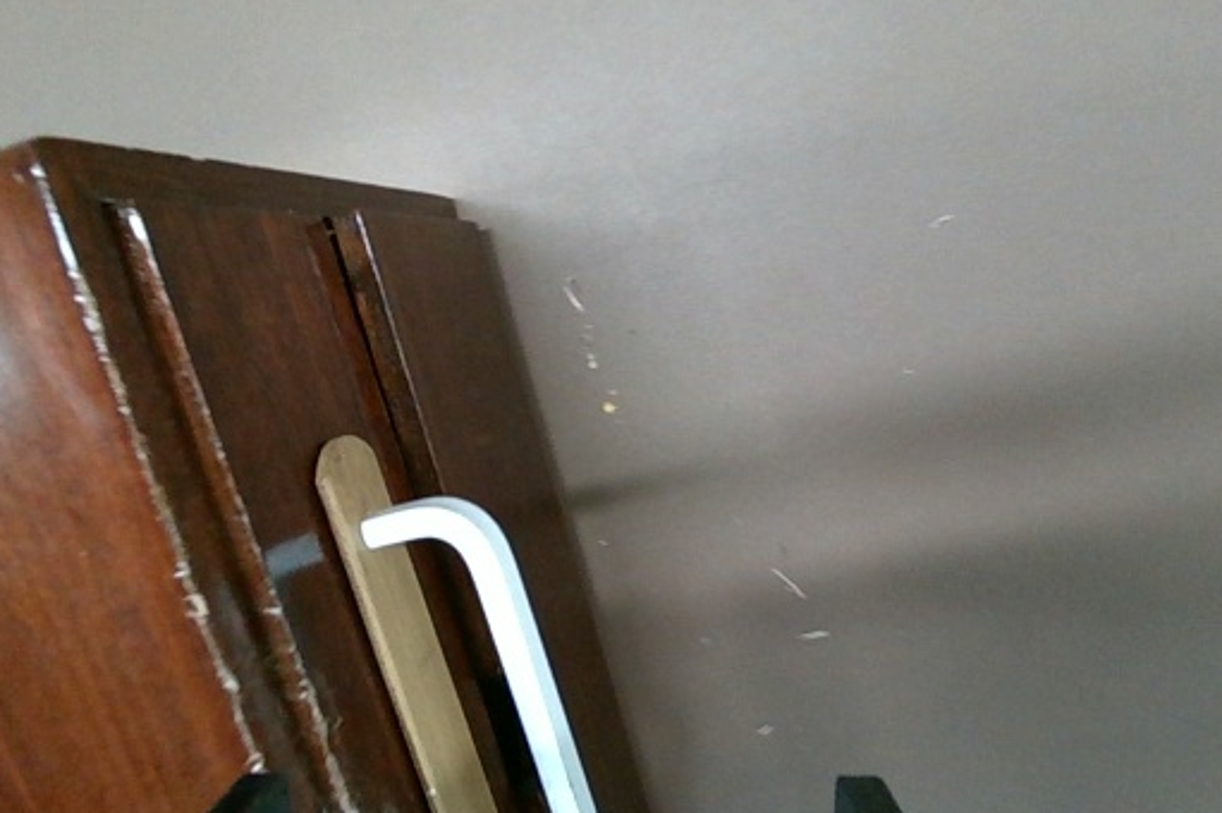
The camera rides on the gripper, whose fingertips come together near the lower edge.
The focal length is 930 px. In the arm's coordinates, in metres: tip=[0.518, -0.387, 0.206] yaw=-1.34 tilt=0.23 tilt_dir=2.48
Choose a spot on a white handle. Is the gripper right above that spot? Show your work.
White handle: at (532, 737)
Spot straight below the gripper: (693, 480)
Gap right in the image ≈ -0.020 m
Gap up in the image ≈ -0.019 m
Image right, in the arm's axes = (cos(yaw), sin(yaw)) = (cos(-1.34), sin(-1.34)) = (0.229, -0.973)
Image up, in the arm's axes = (-sin(yaw), cos(yaw)) = (0.973, 0.229)
Move = gap right · image right + gap up · image up = -0.020 · (0.229, -0.973) + (-0.019) · (0.973, 0.229) = (-0.023, 0.015) m
Target = tip + move = (0.518, -0.387) + (-0.023, 0.015) = (0.495, -0.372) m
Distance to move = √((-0.023)² + 0.015²) = 0.027 m
Lined up (within 0.02 m)? 0.027 ≥ 0.02, so no
